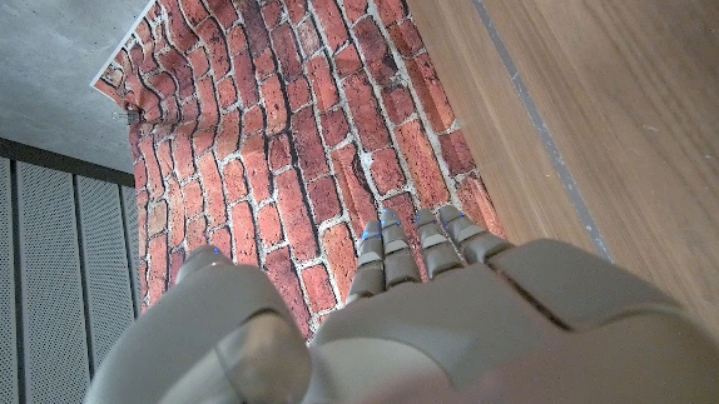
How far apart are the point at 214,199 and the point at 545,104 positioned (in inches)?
26.36

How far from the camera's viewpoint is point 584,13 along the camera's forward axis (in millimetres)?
185

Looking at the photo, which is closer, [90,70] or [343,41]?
[343,41]

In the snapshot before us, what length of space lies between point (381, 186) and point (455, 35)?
25.9 centimetres

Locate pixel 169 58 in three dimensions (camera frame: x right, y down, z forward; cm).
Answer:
(-58.2, -40.3, 87.1)

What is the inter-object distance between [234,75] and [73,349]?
46.98 inches

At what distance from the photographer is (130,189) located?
1.50 m

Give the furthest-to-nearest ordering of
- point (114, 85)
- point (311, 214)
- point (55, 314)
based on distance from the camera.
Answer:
point (55, 314) > point (114, 85) > point (311, 214)

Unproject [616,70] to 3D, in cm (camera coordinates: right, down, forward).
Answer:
(15.6, -7.3, 17.5)

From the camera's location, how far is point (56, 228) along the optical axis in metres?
1.17

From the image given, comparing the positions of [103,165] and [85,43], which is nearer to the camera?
[85,43]

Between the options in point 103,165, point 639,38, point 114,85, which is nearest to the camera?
point 639,38

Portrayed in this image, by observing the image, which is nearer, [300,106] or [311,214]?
[311,214]

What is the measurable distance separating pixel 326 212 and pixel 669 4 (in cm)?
49.0

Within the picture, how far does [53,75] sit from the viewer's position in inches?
37.36

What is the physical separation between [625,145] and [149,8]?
1.16 meters

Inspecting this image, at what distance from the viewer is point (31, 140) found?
1.16 meters

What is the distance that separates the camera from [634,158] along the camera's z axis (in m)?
0.18

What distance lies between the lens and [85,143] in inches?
49.25

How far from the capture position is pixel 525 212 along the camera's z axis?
387 millimetres

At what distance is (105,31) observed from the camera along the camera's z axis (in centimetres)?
88.3

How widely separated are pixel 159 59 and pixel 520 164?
102.5 centimetres

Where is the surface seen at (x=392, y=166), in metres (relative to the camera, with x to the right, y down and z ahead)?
(0.066, -0.064, 0.568)
